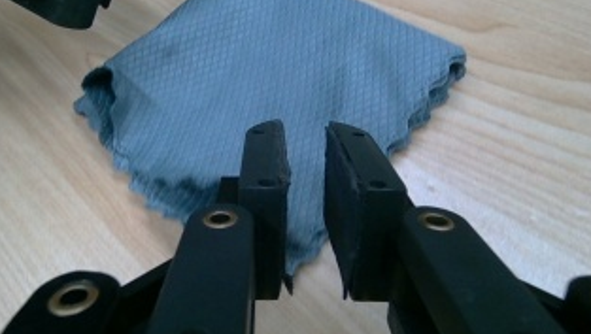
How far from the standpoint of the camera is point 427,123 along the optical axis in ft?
0.529

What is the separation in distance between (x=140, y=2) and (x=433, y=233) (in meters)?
0.210

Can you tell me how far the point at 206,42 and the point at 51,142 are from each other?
81 mm

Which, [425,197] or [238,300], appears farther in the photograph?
[425,197]

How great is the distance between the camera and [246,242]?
0.065 metres

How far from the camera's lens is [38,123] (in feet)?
0.589

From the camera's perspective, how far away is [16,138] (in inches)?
6.95

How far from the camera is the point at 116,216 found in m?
0.153

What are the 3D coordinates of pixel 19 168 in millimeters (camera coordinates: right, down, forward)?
(-118, 1, 168)

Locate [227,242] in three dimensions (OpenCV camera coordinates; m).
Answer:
(-0.011, 0.012, 0.065)

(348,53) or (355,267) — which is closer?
(355,267)

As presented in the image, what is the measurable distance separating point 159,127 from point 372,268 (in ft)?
0.335

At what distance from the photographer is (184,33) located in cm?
17.0

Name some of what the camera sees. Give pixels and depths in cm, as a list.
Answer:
- cloth [278, 59]: 17.4 cm

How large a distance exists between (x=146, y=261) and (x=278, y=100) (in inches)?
3.10

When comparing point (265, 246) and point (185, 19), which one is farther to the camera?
point (185, 19)

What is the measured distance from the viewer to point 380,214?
75 mm

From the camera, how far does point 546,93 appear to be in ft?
0.534
